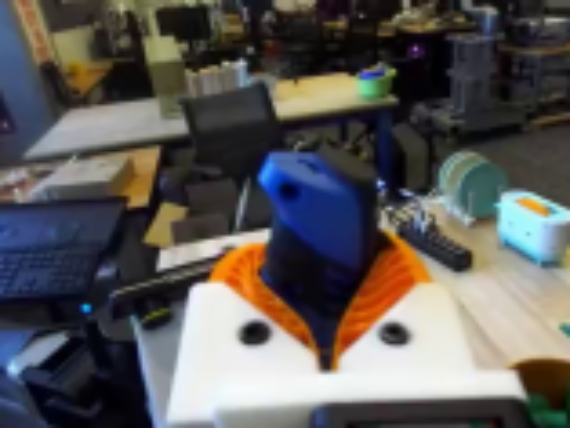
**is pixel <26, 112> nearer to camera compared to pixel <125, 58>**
yes

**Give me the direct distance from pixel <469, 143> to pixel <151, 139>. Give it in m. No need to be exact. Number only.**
2.5

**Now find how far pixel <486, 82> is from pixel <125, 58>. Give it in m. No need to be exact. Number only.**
3.2

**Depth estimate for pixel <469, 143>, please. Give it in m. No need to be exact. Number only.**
3.4

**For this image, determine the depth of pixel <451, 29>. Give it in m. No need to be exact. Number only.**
3.8

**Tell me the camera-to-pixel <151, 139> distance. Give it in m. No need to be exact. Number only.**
2.0

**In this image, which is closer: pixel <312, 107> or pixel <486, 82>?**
pixel <312, 107>

